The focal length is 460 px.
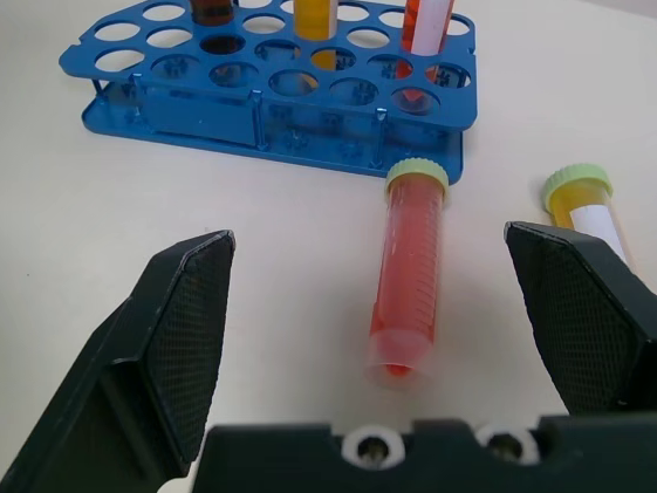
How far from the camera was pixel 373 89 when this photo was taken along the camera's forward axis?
263mm

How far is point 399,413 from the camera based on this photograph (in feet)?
0.622

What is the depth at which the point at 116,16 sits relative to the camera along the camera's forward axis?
29.5cm

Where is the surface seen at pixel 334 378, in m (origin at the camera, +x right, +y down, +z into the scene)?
(0.003, 0.055, 0.197)

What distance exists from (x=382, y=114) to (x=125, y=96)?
0.173m

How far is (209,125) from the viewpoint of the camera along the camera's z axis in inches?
10.65

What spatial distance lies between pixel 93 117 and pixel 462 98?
22.3 centimetres

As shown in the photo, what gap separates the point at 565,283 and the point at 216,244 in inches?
2.52

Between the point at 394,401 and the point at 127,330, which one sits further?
the point at 394,401

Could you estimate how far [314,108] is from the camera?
24.5cm

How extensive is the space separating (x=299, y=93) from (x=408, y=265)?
12.6 centimetres

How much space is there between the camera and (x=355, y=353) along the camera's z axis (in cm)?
20.4

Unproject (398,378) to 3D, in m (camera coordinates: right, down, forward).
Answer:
(0.030, 0.056, 0.199)

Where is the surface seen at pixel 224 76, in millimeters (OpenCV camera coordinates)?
(-60, -98, 266)

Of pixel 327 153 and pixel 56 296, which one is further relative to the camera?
pixel 327 153

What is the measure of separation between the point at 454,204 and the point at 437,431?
220mm

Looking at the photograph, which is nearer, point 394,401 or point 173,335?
point 173,335

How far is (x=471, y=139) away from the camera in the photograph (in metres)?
0.298

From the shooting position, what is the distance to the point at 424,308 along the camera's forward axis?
0.193 metres

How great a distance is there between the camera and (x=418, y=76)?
0.265 metres

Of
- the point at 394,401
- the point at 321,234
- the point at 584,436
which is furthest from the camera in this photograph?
the point at 321,234

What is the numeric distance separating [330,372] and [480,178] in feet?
0.496

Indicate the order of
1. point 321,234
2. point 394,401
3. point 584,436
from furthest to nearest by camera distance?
1. point 321,234
2. point 394,401
3. point 584,436
